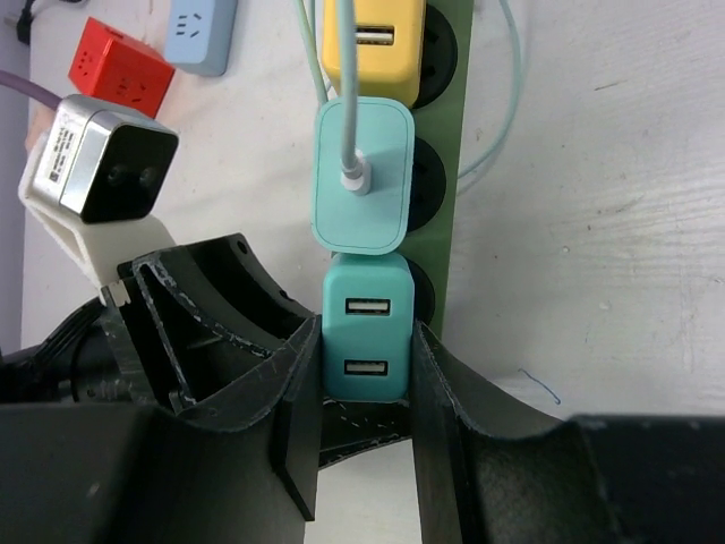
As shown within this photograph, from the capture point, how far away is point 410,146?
119mm

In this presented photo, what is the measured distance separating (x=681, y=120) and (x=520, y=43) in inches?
3.47

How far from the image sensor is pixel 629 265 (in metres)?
0.196

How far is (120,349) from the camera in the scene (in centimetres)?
16.3

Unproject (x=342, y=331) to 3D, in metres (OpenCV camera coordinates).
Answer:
(-0.008, 0.015, 0.128)

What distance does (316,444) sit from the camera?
13.0 centimetres

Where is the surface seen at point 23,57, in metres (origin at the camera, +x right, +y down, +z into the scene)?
(-0.507, -0.323, 0.641)

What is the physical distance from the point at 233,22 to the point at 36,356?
30.4 cm

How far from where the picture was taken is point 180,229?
0.390 metres

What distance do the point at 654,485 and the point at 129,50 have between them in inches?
18.24

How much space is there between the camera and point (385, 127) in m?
0.118

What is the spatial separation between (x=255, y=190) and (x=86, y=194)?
0.183m

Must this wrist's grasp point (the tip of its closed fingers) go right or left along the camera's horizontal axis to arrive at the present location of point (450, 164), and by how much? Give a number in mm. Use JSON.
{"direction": "right", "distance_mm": 27}

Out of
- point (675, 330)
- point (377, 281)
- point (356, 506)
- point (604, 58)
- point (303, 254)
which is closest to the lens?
point (377, 281)

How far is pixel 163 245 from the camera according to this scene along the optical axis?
0.203m

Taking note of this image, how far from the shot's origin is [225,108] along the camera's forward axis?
0.365 metres

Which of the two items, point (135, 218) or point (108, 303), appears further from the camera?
point (135, 218)

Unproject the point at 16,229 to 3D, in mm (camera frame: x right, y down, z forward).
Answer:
(-493, -69, 610)

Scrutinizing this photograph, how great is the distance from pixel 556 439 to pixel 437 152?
12.0 centimetres

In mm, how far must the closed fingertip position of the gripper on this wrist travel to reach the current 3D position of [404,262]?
30

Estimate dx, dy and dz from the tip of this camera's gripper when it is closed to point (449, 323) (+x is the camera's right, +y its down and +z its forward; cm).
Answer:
(4.4, 0.6, 9.4)

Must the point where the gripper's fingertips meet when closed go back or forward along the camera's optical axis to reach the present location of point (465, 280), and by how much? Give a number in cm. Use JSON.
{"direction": "forward", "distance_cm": 9.0}

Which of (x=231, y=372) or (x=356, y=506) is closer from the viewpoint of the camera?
(x=231, y=372)

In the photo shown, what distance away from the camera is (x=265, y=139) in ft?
1.101

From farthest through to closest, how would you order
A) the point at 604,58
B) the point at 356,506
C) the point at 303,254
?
the point at 303,254 > the point at 356,506 > the point at 604,58

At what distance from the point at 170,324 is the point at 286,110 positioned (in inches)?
8.51

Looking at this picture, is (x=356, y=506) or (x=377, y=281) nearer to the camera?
(x=377, y=281)
